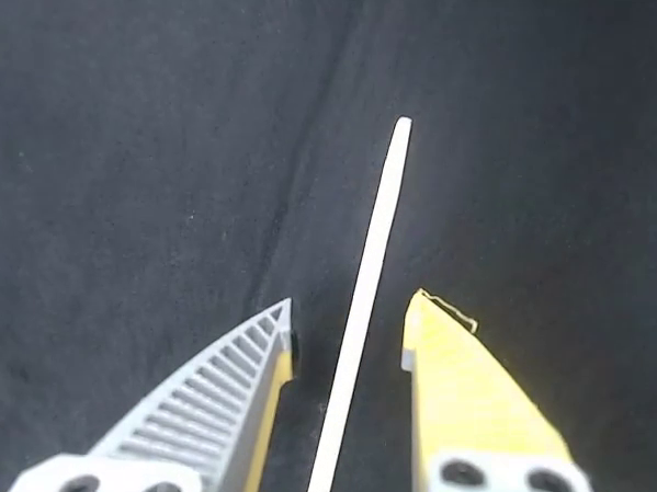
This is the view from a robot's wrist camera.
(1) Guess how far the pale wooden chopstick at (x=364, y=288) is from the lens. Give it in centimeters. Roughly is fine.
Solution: Approximately 15 centimeters.
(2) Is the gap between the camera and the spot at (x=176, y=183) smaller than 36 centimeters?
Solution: yes
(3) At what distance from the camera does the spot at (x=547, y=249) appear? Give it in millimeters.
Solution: 155 millimeters.
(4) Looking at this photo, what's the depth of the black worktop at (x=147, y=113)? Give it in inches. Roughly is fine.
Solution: Roughly 6 inches from the viewpoint.
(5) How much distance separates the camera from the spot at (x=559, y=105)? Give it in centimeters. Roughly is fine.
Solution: Roughly 16 centimeters from the viewpoint.
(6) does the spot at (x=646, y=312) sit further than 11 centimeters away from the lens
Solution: yes
